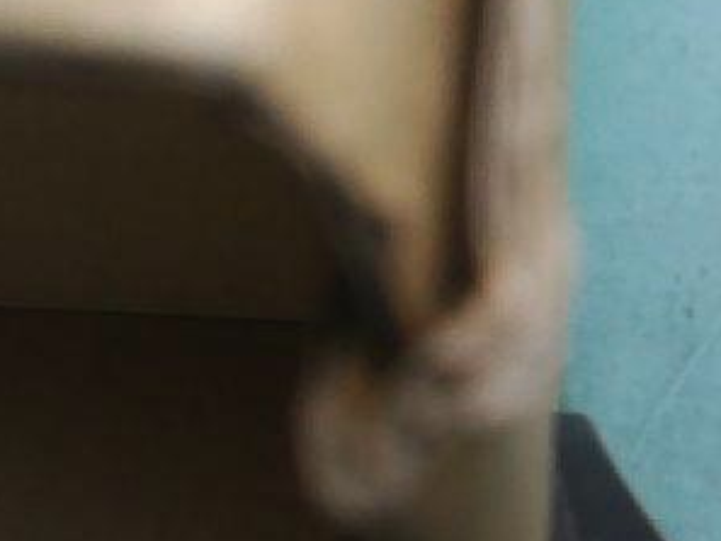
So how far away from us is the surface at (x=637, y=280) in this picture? ~25.2 centimeters
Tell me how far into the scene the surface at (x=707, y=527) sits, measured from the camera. ~22.4 centimeters
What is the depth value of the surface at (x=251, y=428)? ~23.2 centimeters
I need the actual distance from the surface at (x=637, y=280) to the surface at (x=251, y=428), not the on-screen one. ~8.6 centimeters
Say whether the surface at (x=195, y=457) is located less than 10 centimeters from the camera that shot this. no
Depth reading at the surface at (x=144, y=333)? ~24.3 centimeters
